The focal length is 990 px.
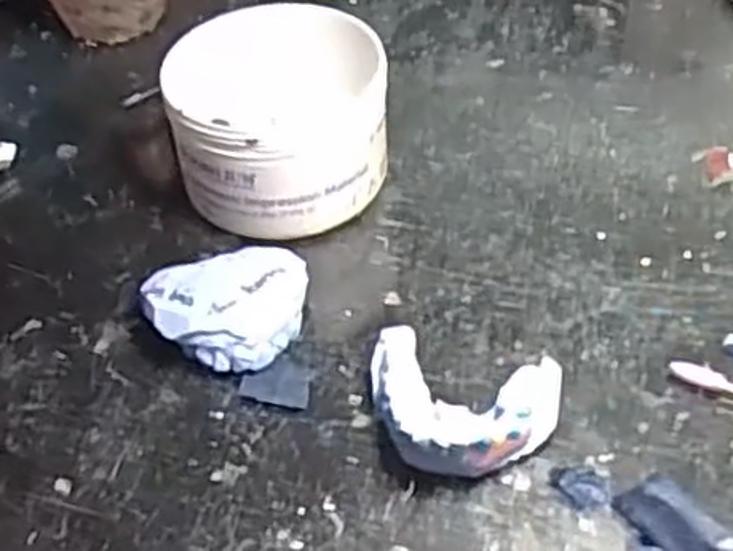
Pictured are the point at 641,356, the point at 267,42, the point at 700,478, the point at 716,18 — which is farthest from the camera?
the point at 716,18

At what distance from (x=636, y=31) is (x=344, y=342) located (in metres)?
0.252

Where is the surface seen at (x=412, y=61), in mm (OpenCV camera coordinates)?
(24, -109, 499)

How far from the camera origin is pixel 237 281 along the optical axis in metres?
0.359

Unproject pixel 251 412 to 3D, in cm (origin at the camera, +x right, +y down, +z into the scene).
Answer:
(-4.1, 4.8, 35.1)

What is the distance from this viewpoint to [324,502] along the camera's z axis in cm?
32.5

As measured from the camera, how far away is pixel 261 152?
0.374 meters

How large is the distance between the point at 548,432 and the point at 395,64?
23.3cm

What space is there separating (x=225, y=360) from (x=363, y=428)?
5.5cm

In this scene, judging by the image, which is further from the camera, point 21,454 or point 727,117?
point 727,117

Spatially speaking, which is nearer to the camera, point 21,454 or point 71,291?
point 21,454

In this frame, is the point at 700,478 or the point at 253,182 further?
the point at 253,182

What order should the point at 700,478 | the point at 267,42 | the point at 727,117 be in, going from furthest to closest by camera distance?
the point at 727,117 → the point at 267,42 → the point at 700,478

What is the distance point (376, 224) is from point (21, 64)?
9.37 inches

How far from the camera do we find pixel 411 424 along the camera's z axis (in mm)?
318

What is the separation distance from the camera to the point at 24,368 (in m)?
0.370

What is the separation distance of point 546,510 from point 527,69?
246 mm

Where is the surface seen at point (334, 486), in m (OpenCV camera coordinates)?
(-0.011, 0.068, 0.329)

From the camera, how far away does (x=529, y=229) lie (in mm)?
411

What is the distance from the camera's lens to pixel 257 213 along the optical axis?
1.295 ft

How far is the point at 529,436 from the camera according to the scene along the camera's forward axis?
0.326 metres

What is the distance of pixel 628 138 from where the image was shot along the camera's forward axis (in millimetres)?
449

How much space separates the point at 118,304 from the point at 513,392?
160 millimetres
